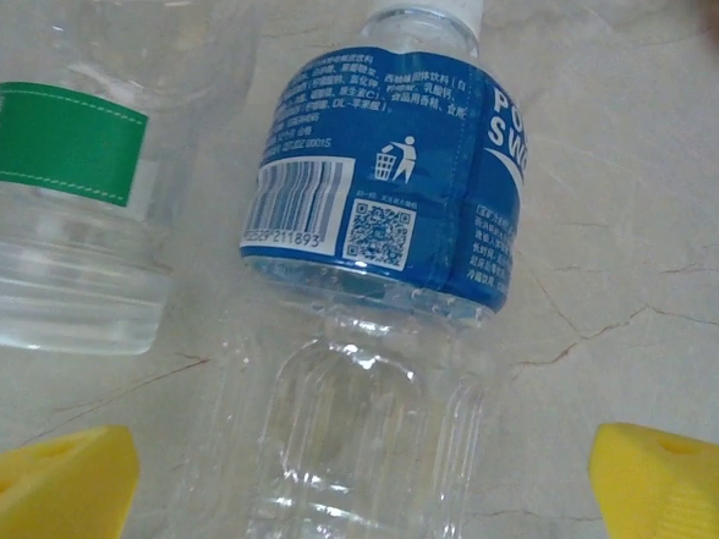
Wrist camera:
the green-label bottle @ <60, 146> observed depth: 9 cm.
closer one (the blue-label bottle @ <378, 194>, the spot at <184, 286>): The blue-label bottle @ <378, 194>.
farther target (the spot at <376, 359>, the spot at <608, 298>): The spot at <608, 298>.
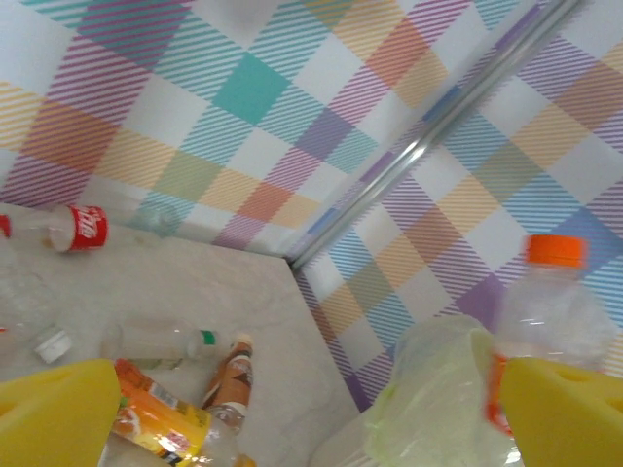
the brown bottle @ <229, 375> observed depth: 50 cm.
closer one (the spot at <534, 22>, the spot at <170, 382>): The spot at <170, 382>.
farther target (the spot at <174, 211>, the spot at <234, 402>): The spot at <174, 211>.
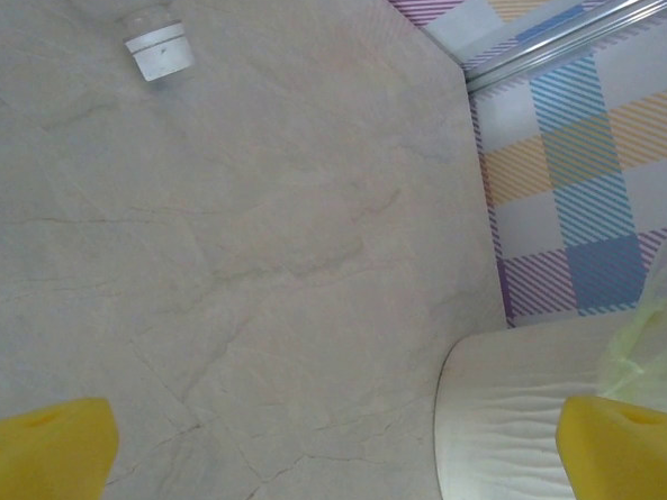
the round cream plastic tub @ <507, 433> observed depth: 36 cm.
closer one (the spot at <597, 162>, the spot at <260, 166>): The spot at <260, 166>.
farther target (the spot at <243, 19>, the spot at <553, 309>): The spot at <553, 309>.
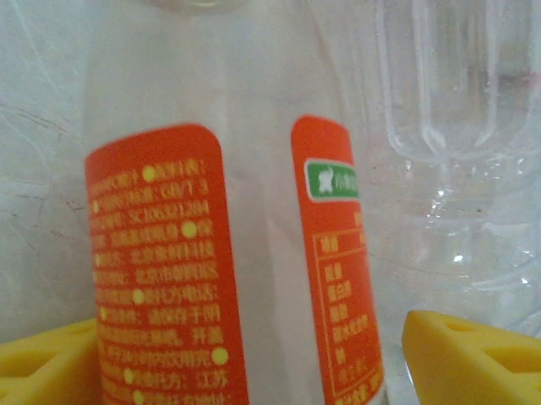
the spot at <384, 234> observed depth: 14 cm.
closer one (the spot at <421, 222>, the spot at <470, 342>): The spot at <470, 342>.
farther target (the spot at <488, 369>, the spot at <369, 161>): The spot at <369, 161>.
